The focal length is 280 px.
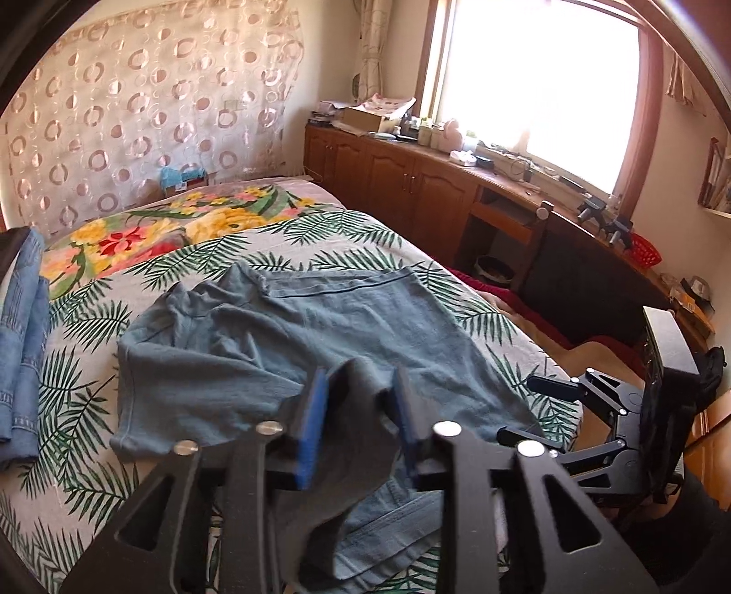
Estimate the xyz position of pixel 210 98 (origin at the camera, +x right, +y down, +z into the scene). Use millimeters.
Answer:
(-913, -1290, 1210)

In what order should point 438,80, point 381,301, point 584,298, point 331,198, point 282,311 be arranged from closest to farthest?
point 282,311, point 381,301, point 584,298, point 331,198, point 438,80

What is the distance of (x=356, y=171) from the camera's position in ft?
5.211

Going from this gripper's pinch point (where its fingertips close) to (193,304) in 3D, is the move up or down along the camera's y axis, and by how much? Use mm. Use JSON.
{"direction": "up", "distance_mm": 37}

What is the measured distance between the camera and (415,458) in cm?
6.8

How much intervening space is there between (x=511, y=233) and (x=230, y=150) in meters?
1.712

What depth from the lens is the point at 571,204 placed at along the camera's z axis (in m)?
0.996

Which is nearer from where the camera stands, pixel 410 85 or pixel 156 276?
pixel 156 276

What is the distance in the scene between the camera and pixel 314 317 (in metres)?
0.253

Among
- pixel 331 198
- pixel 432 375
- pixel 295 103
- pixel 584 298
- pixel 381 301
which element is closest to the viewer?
pixel 432 375

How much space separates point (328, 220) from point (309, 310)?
20.5cm

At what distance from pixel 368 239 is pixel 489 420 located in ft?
0.915

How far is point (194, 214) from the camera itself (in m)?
0.893

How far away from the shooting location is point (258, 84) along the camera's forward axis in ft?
4.311

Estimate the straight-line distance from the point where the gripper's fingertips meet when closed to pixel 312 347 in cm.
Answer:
10.1

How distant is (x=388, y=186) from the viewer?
1463mm

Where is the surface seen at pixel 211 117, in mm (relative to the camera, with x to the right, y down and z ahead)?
(-922, -1190, 1301)

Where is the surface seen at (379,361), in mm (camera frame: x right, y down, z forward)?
(17, 44, 229)

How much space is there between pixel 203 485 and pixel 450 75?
2065mm

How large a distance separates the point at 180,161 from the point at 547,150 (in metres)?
2.153

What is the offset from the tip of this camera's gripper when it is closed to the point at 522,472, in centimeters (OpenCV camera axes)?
(4.3, 0.8, -7.5)

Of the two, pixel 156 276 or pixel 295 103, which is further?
pixel 295 103

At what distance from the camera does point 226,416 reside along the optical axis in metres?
0.168

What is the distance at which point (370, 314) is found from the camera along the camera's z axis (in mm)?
269

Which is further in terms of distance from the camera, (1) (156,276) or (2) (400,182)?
(2) (400,182)

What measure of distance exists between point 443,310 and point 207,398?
236 millimetres

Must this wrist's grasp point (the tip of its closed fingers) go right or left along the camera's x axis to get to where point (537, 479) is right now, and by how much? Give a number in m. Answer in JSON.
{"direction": "right", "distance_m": 0.046}
